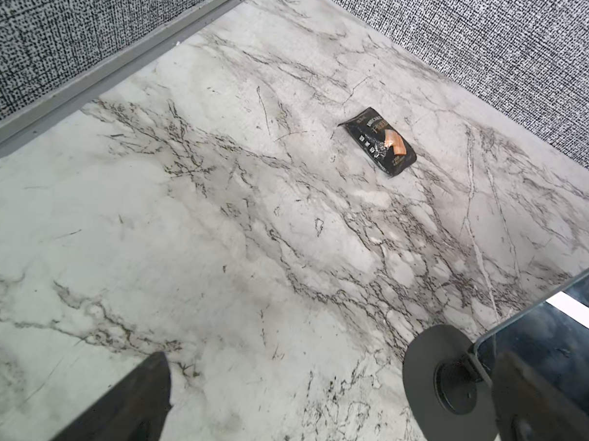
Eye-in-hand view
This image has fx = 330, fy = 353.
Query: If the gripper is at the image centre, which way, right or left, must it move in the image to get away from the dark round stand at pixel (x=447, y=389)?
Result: left
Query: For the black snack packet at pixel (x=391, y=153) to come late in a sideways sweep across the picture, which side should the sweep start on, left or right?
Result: left
